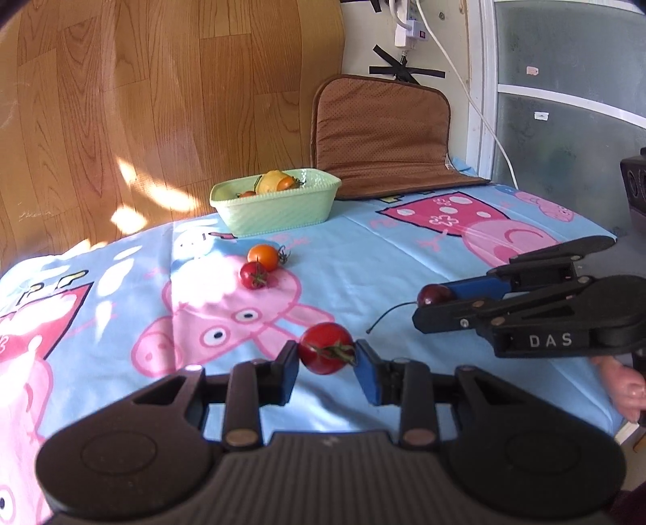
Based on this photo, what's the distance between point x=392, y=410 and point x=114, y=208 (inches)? 21.1 in
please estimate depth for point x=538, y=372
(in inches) 6.6 in
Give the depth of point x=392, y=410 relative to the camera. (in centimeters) 15.9 cm
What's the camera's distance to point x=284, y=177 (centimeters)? 42.0 cm
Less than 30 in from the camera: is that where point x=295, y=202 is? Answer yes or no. yes
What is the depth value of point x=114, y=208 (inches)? 16.7 in
